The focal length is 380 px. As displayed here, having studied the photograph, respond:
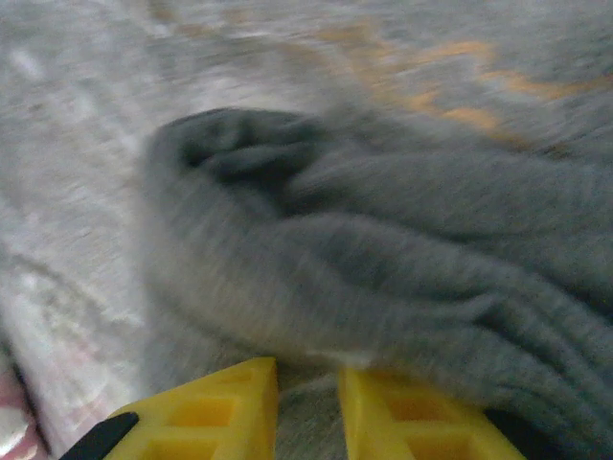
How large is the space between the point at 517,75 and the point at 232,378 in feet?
0.264

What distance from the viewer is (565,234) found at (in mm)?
67

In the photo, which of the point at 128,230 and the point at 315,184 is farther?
the point at 128,230

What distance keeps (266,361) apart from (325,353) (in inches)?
0.53

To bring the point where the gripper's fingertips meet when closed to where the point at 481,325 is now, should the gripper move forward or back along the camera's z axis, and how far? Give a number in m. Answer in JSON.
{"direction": "back", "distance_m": 0.022}

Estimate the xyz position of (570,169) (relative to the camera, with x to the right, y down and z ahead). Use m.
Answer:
(0.046, -0.011, 0.065)

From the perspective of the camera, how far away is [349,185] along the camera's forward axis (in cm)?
8.6

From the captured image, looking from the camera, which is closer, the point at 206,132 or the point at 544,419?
the point at 544,419

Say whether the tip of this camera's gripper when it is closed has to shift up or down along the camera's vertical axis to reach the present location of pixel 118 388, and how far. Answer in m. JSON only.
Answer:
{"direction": "down", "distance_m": 0.072}

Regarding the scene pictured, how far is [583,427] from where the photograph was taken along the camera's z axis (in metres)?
0.065

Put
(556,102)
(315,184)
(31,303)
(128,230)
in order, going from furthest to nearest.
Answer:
(31,303), (128,230), (315,184), (556,102)

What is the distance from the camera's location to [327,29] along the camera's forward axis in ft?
0.285

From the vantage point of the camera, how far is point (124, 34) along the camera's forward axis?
134 mm

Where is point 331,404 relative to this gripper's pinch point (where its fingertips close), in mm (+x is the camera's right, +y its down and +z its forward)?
(5, 10, 4)

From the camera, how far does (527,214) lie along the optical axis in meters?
0.070

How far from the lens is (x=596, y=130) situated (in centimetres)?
6.3

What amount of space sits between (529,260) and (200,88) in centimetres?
10.3

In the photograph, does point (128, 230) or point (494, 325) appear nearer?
point (494, 325)

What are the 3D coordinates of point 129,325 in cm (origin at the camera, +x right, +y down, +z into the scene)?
(-10.0, 5.3, 20.9)

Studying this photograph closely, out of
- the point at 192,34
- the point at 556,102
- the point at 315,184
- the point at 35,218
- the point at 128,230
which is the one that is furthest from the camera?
the point at 35,218

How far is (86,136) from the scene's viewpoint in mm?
174

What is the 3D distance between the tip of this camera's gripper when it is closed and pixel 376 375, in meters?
0.022

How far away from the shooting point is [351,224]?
0.270 feet

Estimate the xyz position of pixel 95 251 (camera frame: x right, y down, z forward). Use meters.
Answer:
(-0.118, 0.012, 0.207)

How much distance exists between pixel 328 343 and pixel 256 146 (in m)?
0.053

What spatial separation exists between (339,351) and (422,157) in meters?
0.045

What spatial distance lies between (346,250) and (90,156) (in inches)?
6.01
